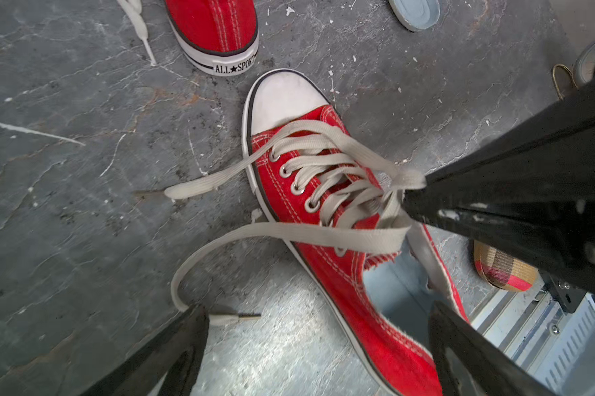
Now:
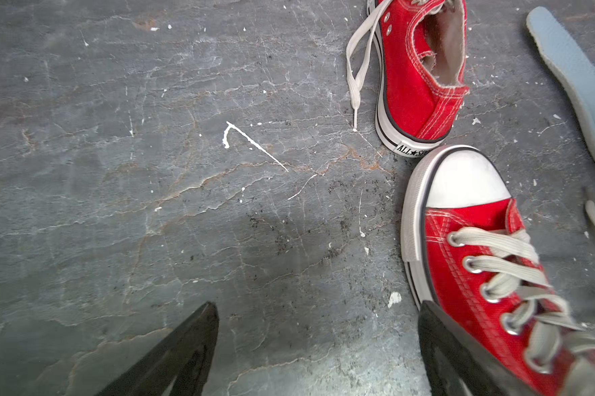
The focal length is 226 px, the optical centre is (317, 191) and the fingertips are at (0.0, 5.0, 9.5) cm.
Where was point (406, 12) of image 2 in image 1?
out of view
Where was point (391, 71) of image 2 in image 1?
out of view
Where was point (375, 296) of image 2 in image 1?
[237, 222]
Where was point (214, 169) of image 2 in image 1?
out of view
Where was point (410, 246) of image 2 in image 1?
[248, 172]
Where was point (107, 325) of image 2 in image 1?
out of view
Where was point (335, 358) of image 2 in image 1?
[217, 289]
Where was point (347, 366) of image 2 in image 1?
[230, 288]
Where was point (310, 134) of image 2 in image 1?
[95, 89]
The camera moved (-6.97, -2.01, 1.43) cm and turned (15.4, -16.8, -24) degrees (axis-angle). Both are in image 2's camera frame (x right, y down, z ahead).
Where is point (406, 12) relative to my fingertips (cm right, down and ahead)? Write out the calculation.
In image 1: out of view, so can't triangulate
Estimated depth ≈ 19.3 cm
Right of the camera ≈ 7.6 cm
Down from the camera ≈ -14.3 cm
From the fingertips = (right, down, depth) - fingertips = (7.6, -14.3, 19.3) - (0.0, 5.0, 9.5) = (7.6, -19.3, 9.8) cm
If I closed now, would that point be between the fingertips? no
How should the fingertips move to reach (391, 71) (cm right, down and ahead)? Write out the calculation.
In image 1: out of view, so can't triangulate
Estimated depth ≈ 19.8 cm
Right of the camera ≈ 6.4 cm
Down from the camera ≈ -9.9 cm
From the fingertips = (right, down, depth) - fingertips = (6.4, -9.9, 19.8) - (0.0, 5.0, 9.5) = (6.4, -14.9, 10.3) cm
If I closed now, would that point be between the fingertips? no
